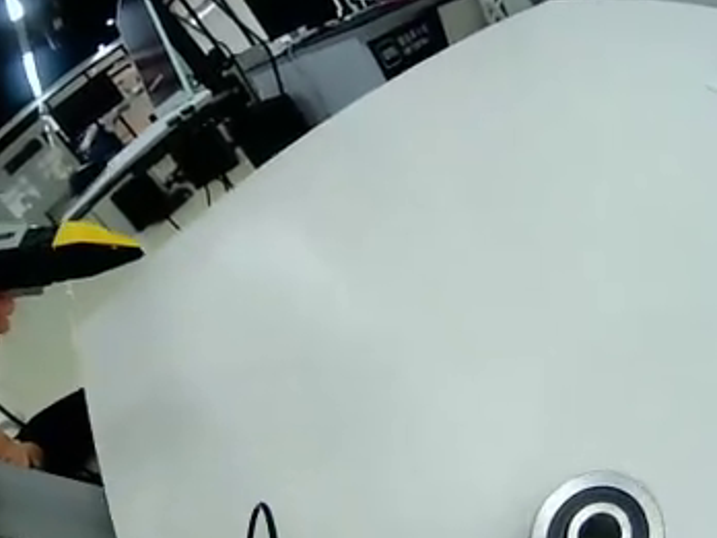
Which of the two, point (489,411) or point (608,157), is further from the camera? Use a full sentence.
Of the two, point (489,411) and point (608,157), the farther is point (608,157).

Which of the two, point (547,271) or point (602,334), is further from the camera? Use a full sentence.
Of the two, point (547,271) and point (602,334), the farther is point (547,271).

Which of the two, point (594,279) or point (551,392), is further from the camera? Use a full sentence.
Of the two, point (594,279) and point (551,392), the farther is point (594,279).

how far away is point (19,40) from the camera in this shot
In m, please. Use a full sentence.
In this image, the depth of point (19,40) is roughly 2.921 meters.

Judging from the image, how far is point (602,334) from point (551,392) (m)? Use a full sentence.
Between point (602,334) and point (551,392), the distance is 0.037 meters.

